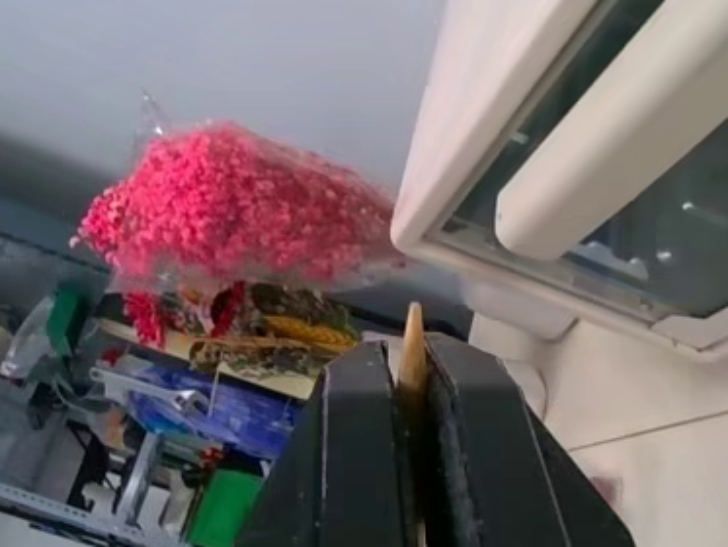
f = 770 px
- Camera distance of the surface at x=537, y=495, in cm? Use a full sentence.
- The depth of the surface at x=537, y=495 is 6.6 centimetres.
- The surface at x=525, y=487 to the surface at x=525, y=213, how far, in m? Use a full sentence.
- The Euclidean distance from the surface at x=525, y=487 to the surface at x=525, y=213 measures 0.202 metres.
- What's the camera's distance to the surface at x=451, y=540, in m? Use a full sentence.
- The z-distance from the camera to the surface at x=451, y=540 is 0.068 metres.
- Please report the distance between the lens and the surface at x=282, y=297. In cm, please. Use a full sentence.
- The surface at x=282, y=297 sits 55.2 centimetres from the camera.
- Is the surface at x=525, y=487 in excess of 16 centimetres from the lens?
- No
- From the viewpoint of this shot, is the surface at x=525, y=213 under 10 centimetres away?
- No
